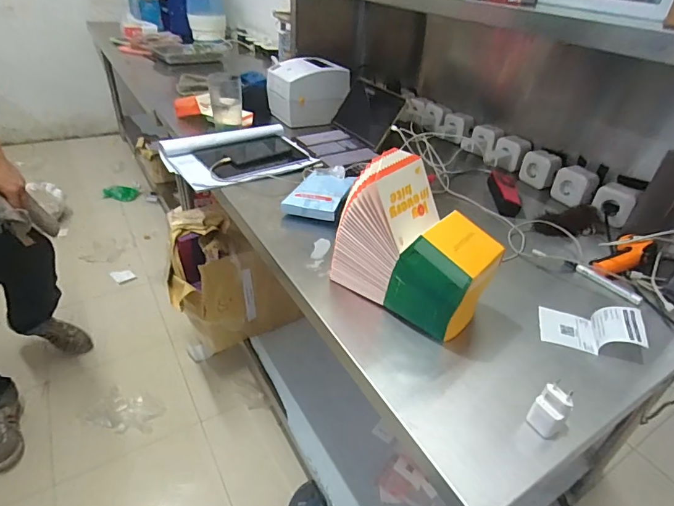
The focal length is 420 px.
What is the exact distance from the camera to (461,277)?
20.71 inches

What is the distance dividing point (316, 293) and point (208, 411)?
3.058 feet

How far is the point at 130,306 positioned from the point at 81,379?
1.162 feet

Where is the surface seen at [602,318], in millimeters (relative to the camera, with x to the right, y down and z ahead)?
(405, 99, 616)

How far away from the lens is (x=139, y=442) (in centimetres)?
131.7

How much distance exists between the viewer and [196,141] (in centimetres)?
111.1

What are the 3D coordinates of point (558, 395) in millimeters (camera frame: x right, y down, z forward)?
(252, 161, 462)

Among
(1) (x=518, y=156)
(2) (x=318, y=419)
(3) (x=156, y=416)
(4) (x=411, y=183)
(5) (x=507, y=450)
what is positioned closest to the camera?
(5) (x=507, y=450)

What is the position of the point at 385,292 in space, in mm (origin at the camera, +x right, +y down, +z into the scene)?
(75, 60, 638)

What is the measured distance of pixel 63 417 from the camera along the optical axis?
134.7cm

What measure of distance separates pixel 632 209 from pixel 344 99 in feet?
2.82

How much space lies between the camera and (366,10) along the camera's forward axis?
1504 millimetres

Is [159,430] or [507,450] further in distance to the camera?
[159,430]

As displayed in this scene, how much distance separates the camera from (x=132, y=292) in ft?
5.99

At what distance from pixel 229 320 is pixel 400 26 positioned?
4.262ft

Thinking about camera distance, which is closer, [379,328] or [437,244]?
[437,244]

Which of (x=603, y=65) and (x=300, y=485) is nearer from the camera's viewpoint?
(x=300, y=485)

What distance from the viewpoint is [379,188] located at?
565 millimetres

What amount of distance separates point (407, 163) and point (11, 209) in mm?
932

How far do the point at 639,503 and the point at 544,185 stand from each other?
1.02 meters

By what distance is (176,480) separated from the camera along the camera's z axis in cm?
123.2

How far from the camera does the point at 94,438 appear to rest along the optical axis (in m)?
1.31

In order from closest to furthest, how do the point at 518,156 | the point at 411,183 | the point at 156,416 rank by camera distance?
the point at 411,183
the point at 518,156
the point at 156,416
